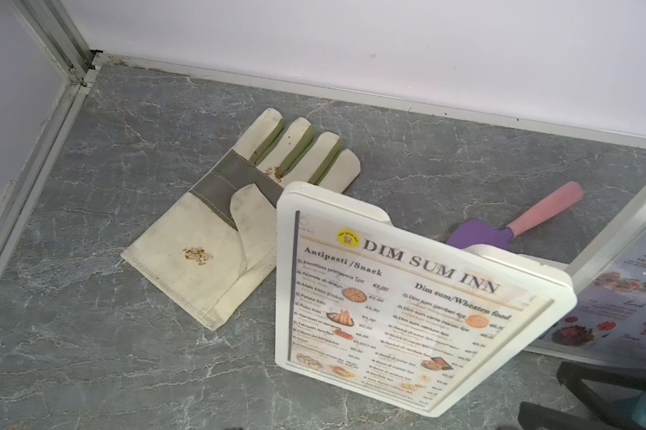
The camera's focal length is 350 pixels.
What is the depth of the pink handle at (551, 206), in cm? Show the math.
Actual span ≈ 10.1 cm
Edge pixels: (512, 232), (580, 187)
Apparent span = √((580 − 512)² + (232 − 187)²) = 82 px
Distance from the camera = focal length × actual span ÷ apparent span = 350 × 10.1 ÷ 82 = 43.1 cm
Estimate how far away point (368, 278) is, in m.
0.227
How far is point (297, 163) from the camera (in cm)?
42.9
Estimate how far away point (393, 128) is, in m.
0.478
